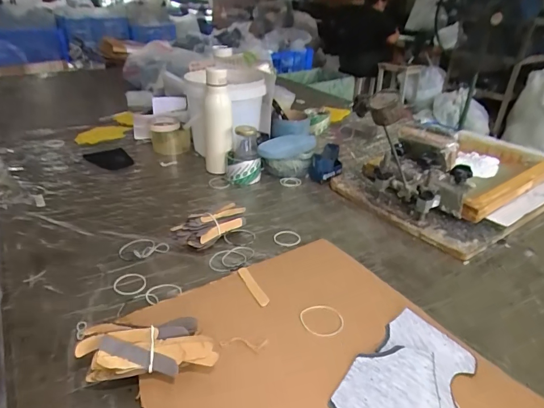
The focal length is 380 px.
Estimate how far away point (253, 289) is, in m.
0.561
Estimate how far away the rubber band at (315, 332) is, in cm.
50.9
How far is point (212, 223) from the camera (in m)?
0.647
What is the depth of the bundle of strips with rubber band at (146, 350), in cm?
42.5
